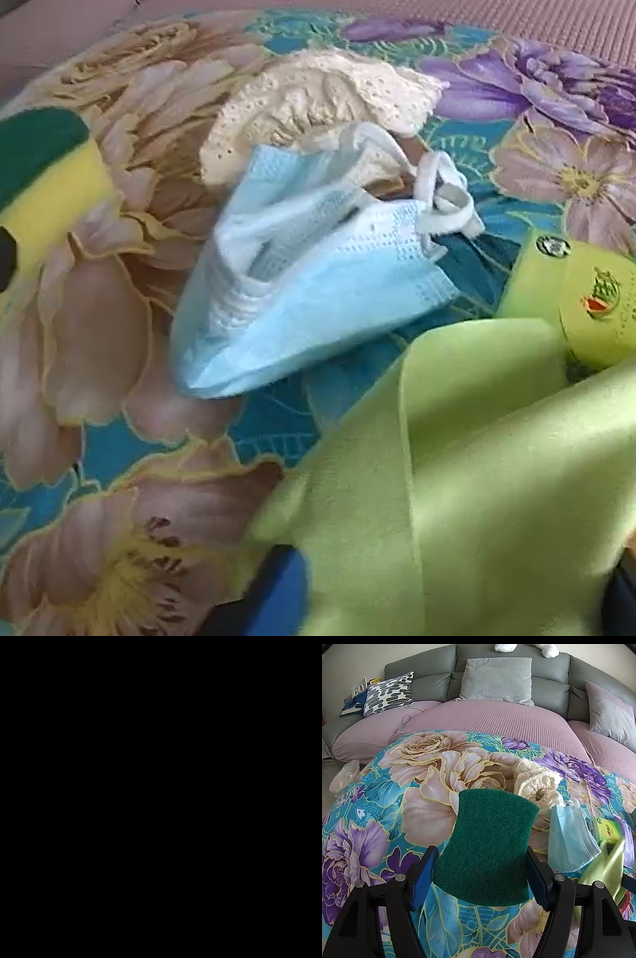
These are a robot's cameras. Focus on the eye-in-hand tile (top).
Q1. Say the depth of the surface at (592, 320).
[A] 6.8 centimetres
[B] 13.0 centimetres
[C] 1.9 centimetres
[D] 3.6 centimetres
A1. B

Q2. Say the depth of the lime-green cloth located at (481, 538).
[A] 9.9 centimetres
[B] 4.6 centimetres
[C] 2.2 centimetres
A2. A

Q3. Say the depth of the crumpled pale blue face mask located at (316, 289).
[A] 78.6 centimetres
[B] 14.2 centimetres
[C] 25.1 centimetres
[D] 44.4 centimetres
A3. B

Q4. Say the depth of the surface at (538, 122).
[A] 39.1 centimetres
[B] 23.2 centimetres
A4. B

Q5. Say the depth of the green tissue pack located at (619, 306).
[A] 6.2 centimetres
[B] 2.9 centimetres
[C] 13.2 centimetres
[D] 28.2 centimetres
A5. C

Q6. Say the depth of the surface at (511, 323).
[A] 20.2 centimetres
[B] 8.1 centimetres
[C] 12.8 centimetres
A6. C

